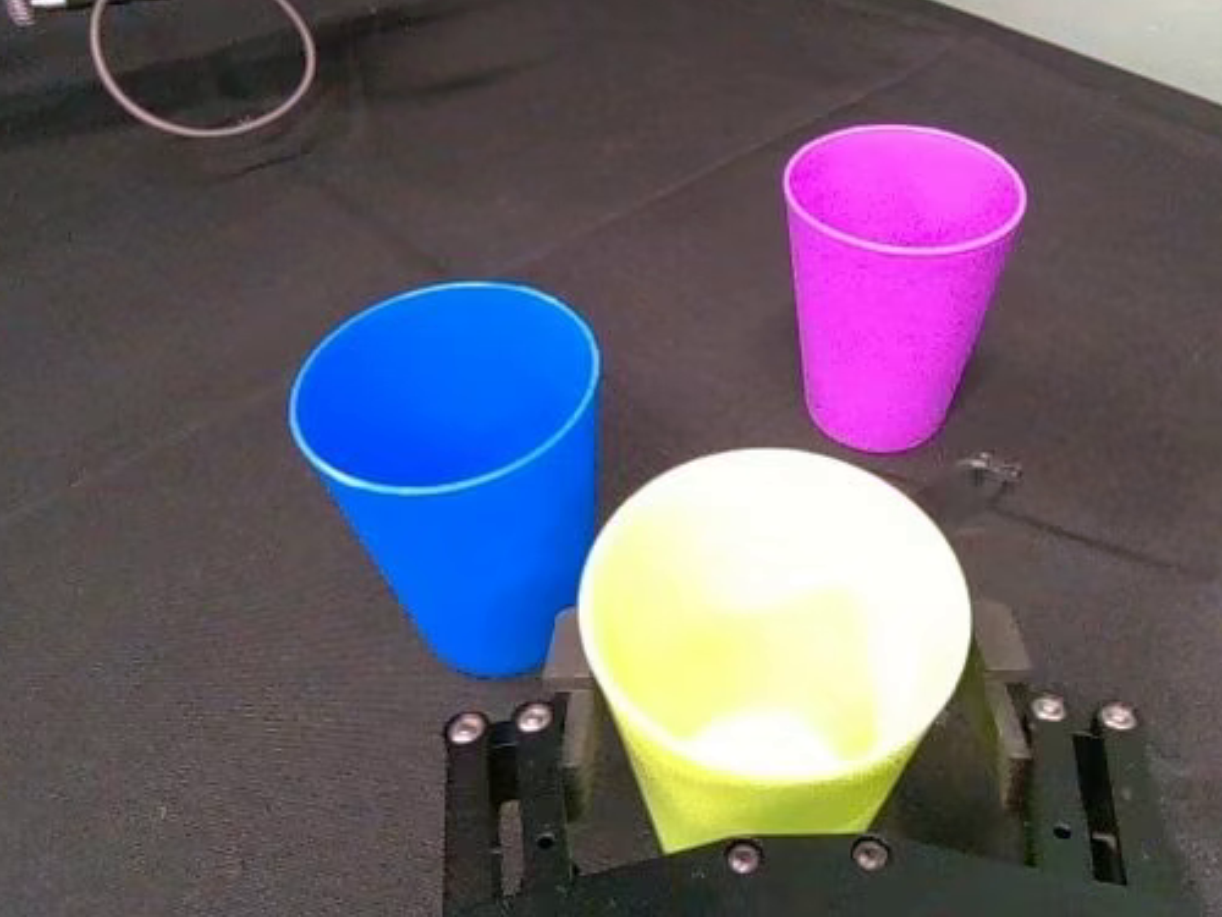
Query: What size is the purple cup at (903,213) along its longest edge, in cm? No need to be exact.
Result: 10 cm
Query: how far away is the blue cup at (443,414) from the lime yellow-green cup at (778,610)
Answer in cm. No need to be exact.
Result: 10 cm
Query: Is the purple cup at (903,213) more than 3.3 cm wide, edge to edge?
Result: Yes
